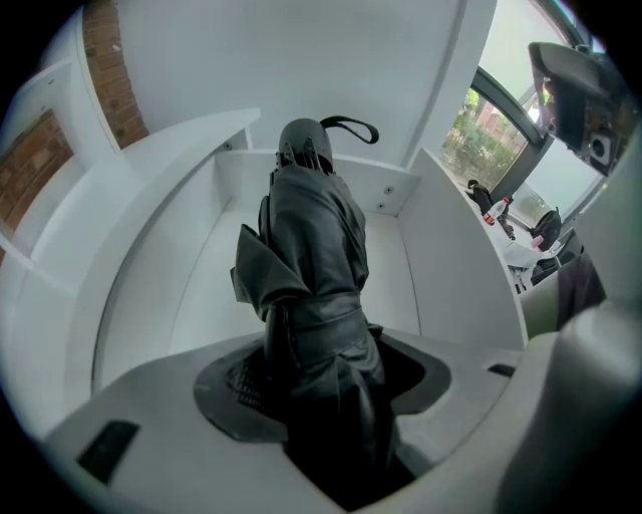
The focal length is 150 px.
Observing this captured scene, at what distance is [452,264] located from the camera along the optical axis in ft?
0.399

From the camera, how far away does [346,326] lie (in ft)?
0.265

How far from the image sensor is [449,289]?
12.2 cm

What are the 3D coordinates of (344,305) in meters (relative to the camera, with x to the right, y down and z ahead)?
(0.013, 0.028, 0.085)

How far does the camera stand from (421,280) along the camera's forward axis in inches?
6.48

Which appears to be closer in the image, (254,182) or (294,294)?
(294,294)

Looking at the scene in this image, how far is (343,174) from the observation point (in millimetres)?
187

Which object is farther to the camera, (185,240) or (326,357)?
(185,240)

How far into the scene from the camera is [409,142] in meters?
0.403

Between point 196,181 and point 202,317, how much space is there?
16.3 centimetres

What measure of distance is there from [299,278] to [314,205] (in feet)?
0.149

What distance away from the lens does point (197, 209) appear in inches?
6.21

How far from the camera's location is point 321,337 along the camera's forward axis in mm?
74

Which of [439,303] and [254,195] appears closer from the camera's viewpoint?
[439,303]

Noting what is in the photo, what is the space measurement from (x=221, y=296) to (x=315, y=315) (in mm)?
138

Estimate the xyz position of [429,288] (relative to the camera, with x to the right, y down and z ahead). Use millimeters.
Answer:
(122, 36, 150)

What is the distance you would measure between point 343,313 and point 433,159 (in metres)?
0.209

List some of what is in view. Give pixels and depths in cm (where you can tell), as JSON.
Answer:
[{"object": "open drawer", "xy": [217, 251], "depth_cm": 18.1}, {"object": "folded black umbrella", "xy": [313, 251], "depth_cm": 8.4}, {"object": "handle", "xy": [333, 119]}]
